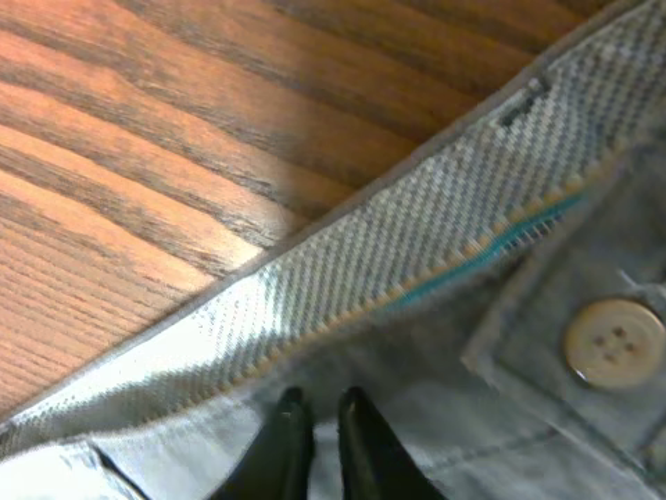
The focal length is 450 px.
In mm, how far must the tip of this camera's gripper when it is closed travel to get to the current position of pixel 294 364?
11

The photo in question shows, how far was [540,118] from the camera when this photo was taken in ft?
0.240

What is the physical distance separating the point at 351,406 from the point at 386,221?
0.035m

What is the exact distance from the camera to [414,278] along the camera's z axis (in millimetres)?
86

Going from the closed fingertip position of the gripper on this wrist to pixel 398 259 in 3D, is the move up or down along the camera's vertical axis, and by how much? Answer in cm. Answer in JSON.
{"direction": "up", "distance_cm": 3.2}

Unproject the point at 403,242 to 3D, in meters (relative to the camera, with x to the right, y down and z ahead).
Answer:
(0.013, -0.001, 0.085)

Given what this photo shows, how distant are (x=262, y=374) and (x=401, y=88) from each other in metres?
0.066

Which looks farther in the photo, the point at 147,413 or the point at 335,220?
the point at 147,413

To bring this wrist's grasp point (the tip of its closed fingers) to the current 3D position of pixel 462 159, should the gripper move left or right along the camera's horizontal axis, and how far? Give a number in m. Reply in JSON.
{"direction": "right", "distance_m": 0.025}

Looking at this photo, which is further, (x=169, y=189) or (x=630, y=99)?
(x=169, y=189)

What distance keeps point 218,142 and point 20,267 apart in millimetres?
65

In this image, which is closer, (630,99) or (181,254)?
(630,99)

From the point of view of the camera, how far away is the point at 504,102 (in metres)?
0.075

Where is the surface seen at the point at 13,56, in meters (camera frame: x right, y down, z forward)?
(-0.067, -0.040, 0.092)

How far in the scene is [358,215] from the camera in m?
0.085

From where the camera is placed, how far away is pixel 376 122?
0.273ft

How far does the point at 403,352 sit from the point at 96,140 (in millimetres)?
78

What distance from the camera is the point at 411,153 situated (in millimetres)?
83

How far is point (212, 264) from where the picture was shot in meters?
0.100

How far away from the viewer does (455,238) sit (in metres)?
0.082

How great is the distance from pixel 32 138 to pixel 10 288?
0.136 feet

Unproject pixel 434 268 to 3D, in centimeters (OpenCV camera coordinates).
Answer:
(1.9, 0.3, 8.5)

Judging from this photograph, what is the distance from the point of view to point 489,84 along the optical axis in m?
0.077

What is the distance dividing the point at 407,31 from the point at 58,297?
102 millimetres

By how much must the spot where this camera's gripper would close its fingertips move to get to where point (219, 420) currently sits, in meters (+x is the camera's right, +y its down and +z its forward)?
(-0.024, 0.006, 0.010)
